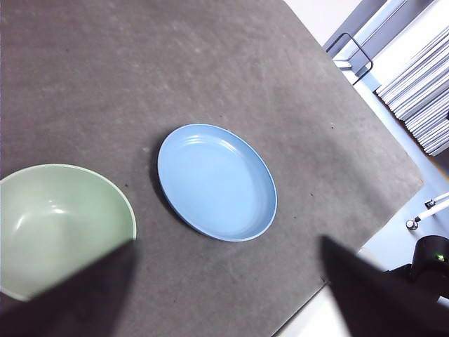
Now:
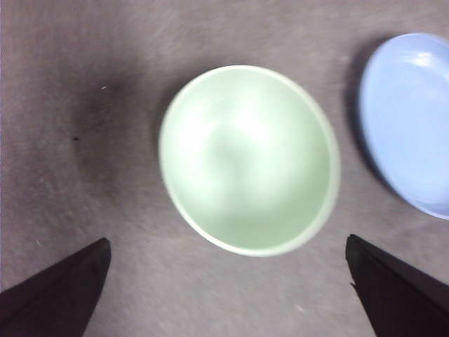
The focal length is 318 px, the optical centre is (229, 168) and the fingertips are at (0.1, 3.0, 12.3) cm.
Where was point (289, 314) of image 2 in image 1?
out of view
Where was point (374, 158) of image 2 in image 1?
[178, 213]
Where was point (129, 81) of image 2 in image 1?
out of view
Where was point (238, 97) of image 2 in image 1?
[53, 189]
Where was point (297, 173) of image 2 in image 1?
[113, 237]
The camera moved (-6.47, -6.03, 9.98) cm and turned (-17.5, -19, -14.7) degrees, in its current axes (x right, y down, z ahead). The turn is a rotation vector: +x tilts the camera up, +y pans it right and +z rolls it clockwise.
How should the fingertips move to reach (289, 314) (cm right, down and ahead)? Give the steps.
In image 1: out of view, so can't triangulate
Estimated depth ≈ 27.3 cm
Right of the camera = (x − centre x) × depth / focal length = (289 − 229) × 27.3 / 318 = 5.2 cm
Down from the camera = (y − centre y) × depth / focal length = (314 − 168) × 27.3 / 318 = 12.5 cm
Offset = (right, down, depth) − fingertips = (5.2, 12.5, 27.3) − (0.1, 3.0, 12.3) = (5.1, 9.5, 15.0) cm
If I closed now, would that point be between the fingertips? no
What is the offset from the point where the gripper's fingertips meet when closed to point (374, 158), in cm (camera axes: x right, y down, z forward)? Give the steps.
In image 1: (178, 213)
Lens distortion: small
With the camera's turn undone = (178, 213) rotated by (17.5, 19, 14.7) degrees = (287, 114)
Parallax in x = 287 − 374 = -87 px
Pixels from centre = 287 − 229 = 58 px
Depth = (focal length × move right − pixels from centre × move ahead) / parallax = (318 × (-6.47) − 58 × 9.98) / (-87) = (-2057.46 − 578.84) / (-87) = -2636.3 / (-87) = 30.3 cm
Right of the camera = (x − centre x) × depth / focal length = (374 − 229) × 30.3 / 318 = 13.8 cm
Down from the camera = (y − centre y) × depth / focal length = (158 − 168) × 30.3 / 318 = -1.0 cm
Offset = (right, down, depth) − fingertips = (13.8, -1.0, 30.3) − (0.1, 3.0, 12.3) = (13.7, -4.0, 18.0) cm
If I closed now, would that point be between the fingertips? no
